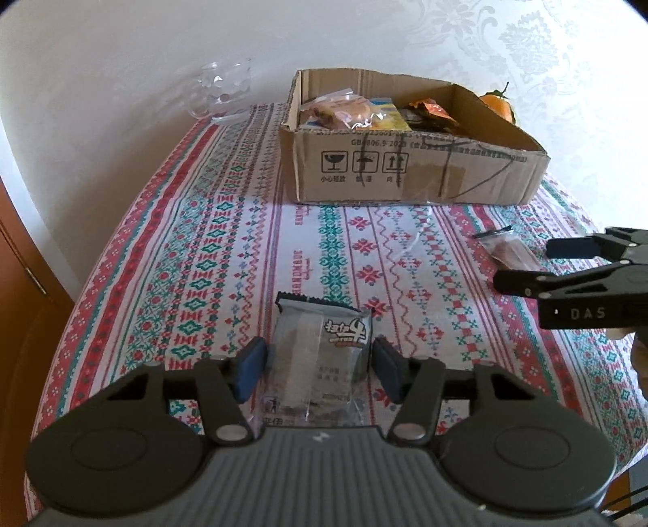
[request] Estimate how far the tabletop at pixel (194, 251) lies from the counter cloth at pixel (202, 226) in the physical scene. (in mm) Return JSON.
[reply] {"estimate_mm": 31}
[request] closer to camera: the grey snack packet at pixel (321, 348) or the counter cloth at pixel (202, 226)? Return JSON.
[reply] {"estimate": "grey snack packet"}
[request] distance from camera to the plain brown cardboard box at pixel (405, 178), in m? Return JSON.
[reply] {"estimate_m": 0.234}
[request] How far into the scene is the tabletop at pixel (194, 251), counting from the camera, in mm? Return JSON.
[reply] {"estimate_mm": 220}
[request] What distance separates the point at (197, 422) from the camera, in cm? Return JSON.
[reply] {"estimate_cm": 13.1}
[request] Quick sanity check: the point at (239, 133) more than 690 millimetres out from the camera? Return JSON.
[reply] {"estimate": false}
